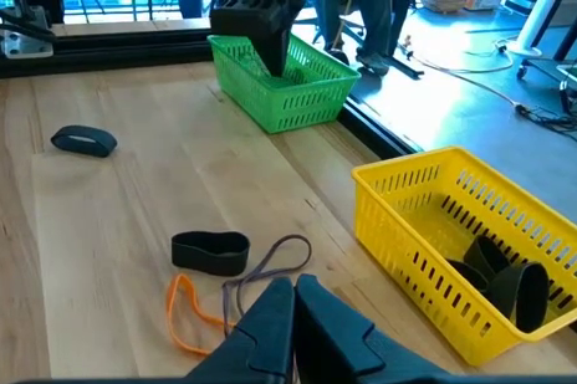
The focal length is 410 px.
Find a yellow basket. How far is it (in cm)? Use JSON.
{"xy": [434, 199], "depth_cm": 34.5}
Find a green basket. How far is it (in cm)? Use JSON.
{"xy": [294, 101], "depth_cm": 40.2}
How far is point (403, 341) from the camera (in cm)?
25.5
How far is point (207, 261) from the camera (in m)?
0.272
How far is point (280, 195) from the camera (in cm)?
35.2
